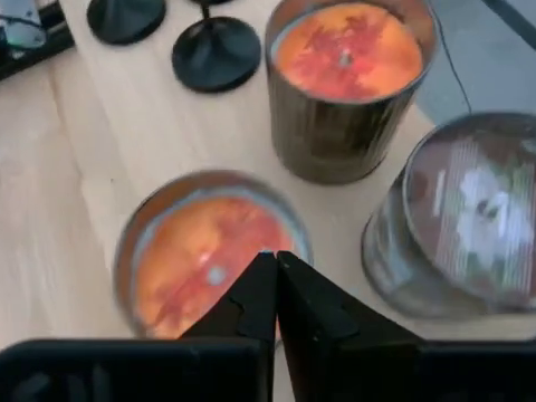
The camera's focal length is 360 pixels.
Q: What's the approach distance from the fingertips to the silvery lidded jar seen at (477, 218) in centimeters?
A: 3cm.
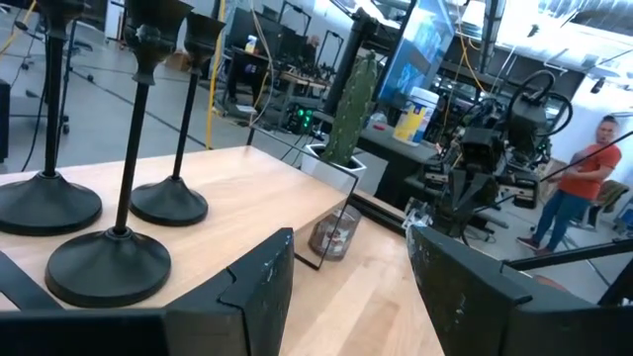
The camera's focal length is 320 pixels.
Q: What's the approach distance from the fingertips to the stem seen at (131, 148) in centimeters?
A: 8cm.
